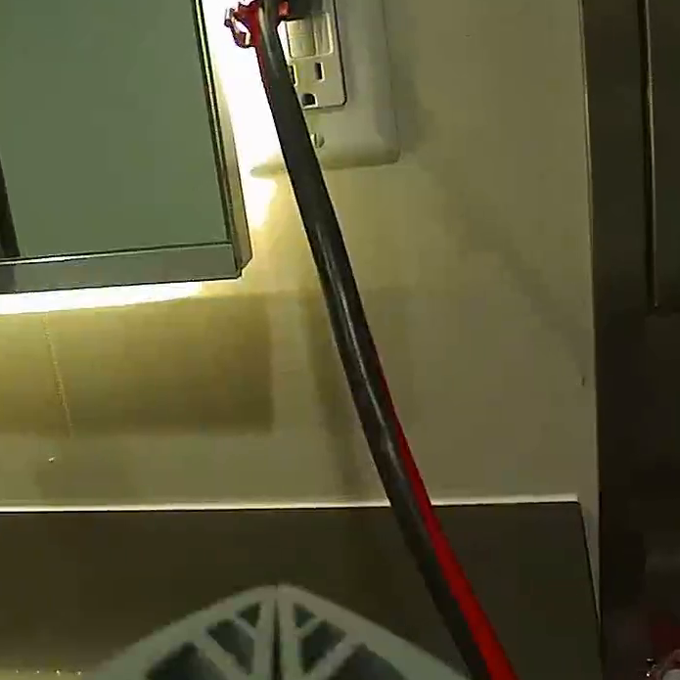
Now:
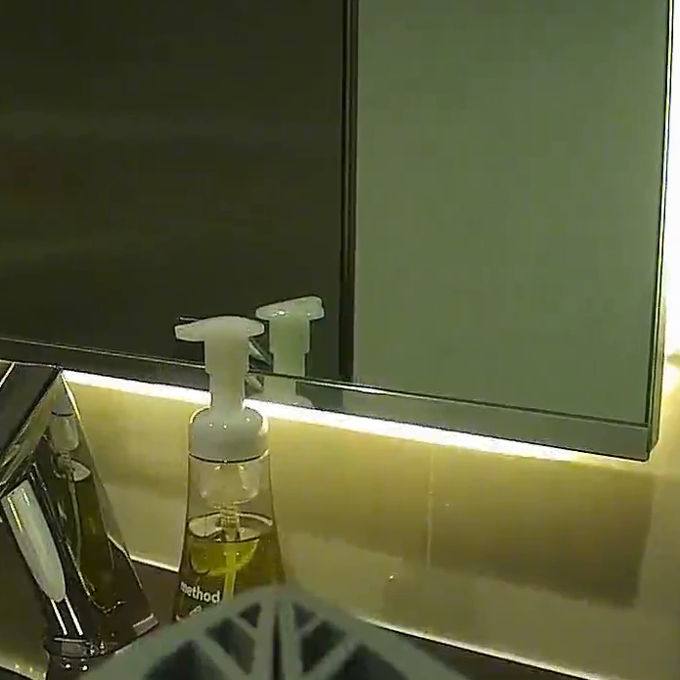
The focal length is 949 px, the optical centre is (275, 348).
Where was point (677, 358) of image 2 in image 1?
[264, 169]
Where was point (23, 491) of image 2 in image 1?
out of view
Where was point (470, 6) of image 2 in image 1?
out of view
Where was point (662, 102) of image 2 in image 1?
out of view
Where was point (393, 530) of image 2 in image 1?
[32, 411]
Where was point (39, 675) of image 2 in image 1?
out of view
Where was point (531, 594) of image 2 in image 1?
[179, 439]
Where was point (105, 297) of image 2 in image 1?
out of view
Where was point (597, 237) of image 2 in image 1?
[141, 57]
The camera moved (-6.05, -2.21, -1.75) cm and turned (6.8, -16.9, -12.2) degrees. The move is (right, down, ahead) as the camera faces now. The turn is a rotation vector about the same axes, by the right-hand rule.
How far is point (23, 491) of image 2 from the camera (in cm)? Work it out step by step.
Same point in image 1: out of view, so can't triangulate
Depth by eye ≈ 50.5 cm
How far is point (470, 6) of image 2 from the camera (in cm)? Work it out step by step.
Same point in image 1: out of view, so can't triangulate
Depth by eye ≈ 43.1 cm
